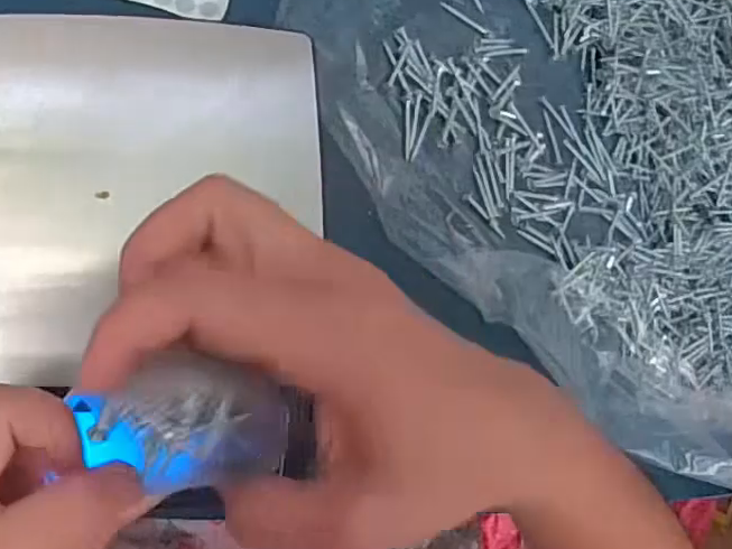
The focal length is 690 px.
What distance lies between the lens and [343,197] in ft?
1.117

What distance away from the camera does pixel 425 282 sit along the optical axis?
362mm

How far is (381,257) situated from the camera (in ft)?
1.137

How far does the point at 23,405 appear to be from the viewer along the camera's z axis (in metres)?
0.166
